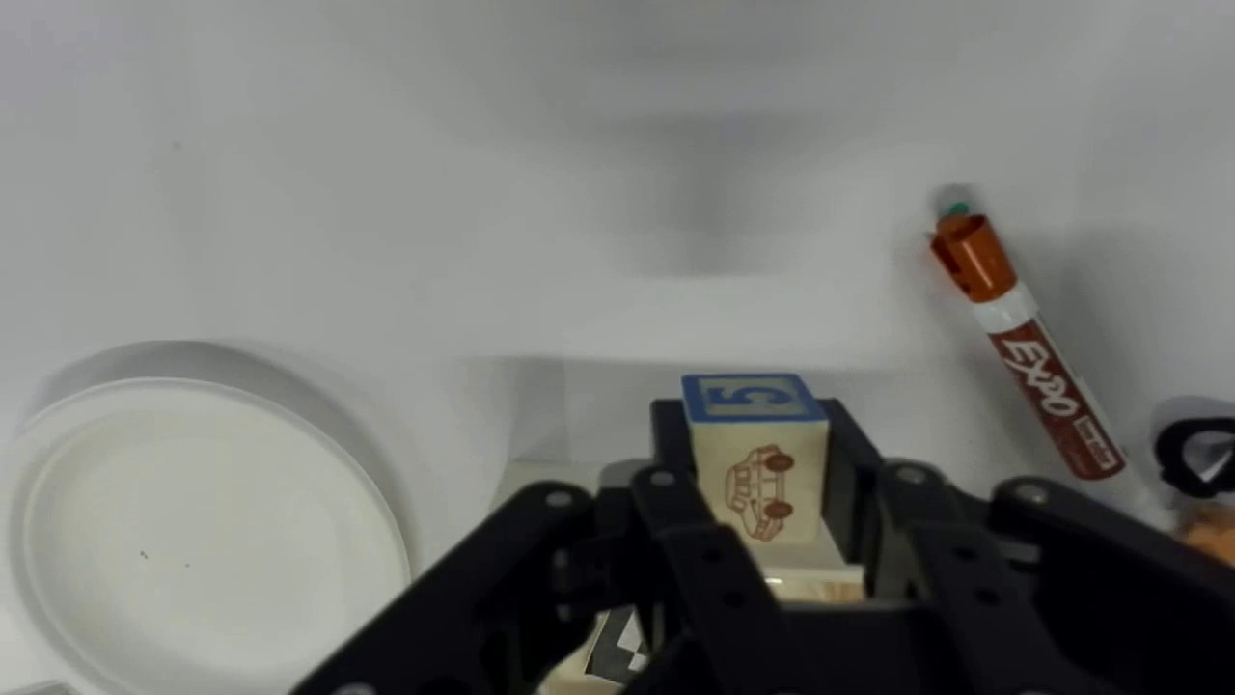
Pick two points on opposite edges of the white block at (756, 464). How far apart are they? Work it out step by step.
Physical size: about 4.1 cm
Edges: (754, 373), (758, 545)
Size in pixels = sqrt((758 - 754)^2 + (545 - 373)^2) = 172 px
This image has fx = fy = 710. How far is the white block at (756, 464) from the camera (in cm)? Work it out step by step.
Depth = focal length * physical size / size in pixels = 710 * 4.1 / 172 = 16.9 cm
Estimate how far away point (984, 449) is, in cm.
25.0
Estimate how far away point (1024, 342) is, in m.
0.221
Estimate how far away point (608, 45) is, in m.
0.214
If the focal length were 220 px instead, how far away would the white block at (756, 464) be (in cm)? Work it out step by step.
Depth = focal length * physical size / size in pixels = 220 * 4.1 / 172 = 5.2 cm
